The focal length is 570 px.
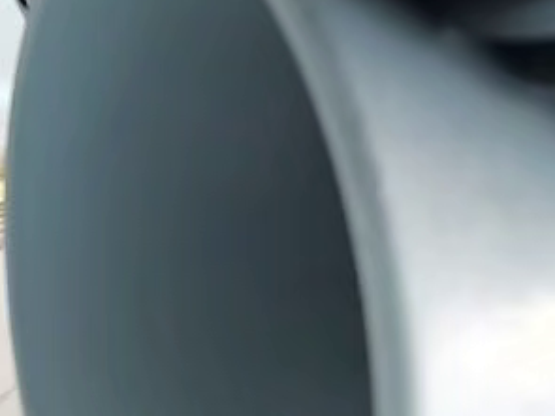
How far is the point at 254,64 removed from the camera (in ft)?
0.334

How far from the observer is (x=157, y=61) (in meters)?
0.097

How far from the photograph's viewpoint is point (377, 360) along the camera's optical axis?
1.90 inches

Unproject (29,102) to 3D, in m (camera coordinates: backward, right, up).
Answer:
(-0.099, -0.044, 0.019)

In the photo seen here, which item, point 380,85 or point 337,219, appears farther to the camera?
point 337,219

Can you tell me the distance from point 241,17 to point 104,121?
0.032 m

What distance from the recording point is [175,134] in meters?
0.108

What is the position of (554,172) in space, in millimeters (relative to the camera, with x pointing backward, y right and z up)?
(-62, 30, 4)

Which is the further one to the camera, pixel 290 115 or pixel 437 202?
pixel 290 115

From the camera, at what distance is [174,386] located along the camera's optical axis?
0.112 meters

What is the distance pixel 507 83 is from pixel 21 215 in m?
0.089

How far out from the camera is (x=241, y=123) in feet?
0.359

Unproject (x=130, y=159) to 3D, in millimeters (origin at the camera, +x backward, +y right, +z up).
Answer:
(-108, -28, 10)

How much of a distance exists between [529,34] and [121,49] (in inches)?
2.49

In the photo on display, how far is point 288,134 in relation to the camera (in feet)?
0.370

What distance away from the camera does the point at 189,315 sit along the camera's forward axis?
11.5 cm

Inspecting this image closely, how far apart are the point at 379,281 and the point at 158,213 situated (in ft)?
0.242

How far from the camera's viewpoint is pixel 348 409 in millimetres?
109

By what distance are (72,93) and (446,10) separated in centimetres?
6.6

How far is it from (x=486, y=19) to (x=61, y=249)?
0.284ft
